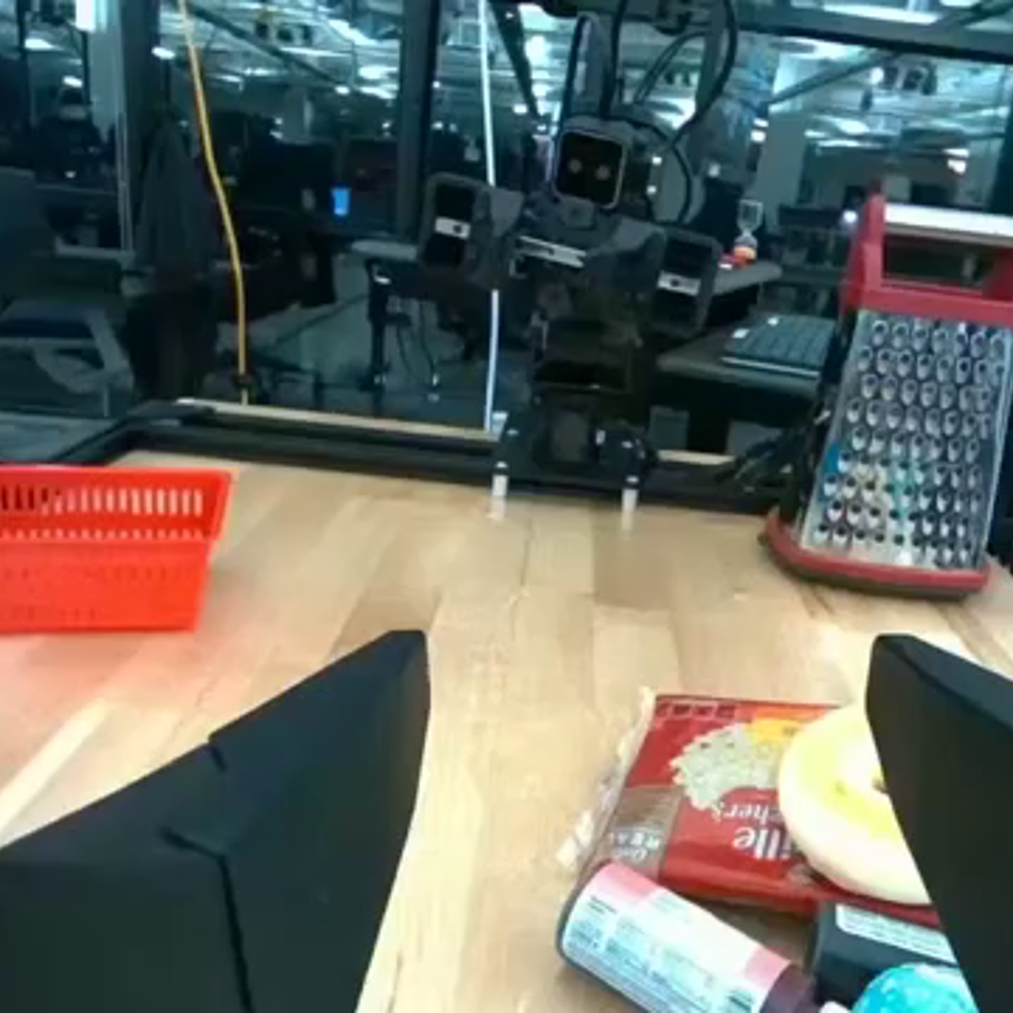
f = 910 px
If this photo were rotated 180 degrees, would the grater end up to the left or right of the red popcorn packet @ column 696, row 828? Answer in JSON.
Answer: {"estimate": "left"}
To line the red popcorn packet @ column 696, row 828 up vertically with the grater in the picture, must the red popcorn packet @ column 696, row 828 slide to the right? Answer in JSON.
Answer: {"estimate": "yes"}
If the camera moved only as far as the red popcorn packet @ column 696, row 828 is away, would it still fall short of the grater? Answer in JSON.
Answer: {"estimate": "yes"}
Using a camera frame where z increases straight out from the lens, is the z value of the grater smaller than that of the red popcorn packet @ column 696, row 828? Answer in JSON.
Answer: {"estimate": "no"}
